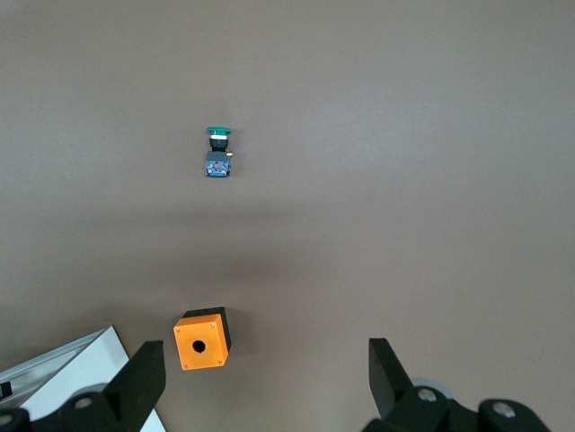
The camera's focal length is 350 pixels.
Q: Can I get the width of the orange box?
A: ~0.082 meters
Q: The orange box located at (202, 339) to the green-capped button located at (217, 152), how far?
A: ~0.303 meters
